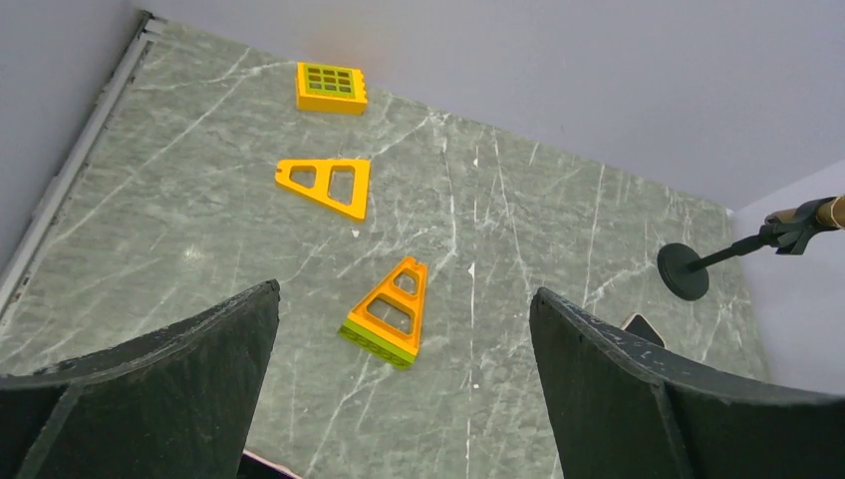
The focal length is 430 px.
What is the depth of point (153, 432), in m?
0.080
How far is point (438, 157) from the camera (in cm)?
69.7
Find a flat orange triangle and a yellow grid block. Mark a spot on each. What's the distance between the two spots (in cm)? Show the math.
Flat orange triangle: pixel (326, 184), depth ~ 59.0 cm
Yellow grid block: pixel (332, 87), depth ~ 64.1 cm
Gap in the image plane ~ 15.1 cm
Depth gap = 64.1 - 59.0 = 5.1 cm
Distance = sqrt(gap in the image plane**2 + depth gap**2) = sqrt(15.1**2 + 5.1**2) = 15.9 cm
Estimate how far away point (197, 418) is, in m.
0.096
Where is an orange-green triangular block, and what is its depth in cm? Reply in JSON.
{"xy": [389, 314], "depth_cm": 55.8}
